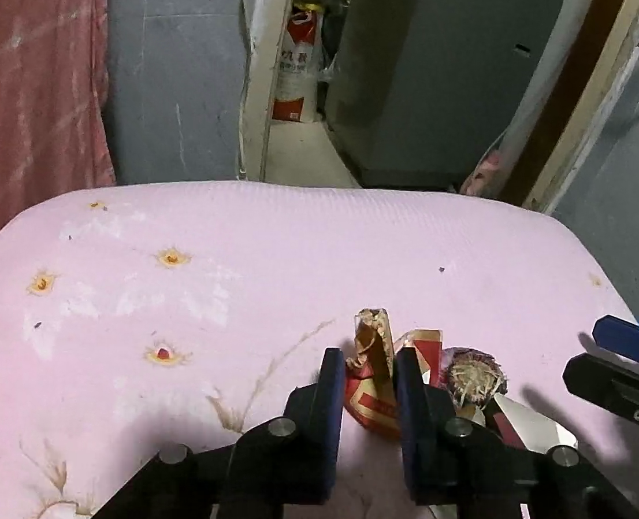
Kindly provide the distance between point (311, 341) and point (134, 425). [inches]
3.2 inches
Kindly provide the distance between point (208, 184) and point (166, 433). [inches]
5.9 inches
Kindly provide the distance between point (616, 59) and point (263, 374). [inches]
35.2 inches
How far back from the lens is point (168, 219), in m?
0.178 metres
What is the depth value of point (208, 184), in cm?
21.2 centimetres
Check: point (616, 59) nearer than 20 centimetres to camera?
No
